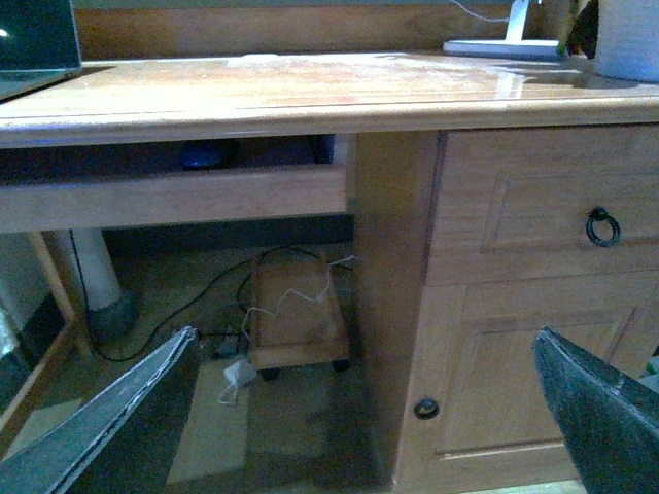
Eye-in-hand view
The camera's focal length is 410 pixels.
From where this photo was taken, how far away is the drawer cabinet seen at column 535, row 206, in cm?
46.1 cm.

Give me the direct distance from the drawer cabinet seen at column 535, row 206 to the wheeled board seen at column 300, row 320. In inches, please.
29.2 in.

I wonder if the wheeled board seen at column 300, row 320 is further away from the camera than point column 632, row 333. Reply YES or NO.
YES.

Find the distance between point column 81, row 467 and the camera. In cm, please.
6.0 cm.

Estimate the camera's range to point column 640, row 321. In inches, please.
23.1 in.

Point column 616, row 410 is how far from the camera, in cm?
7.5 cm.

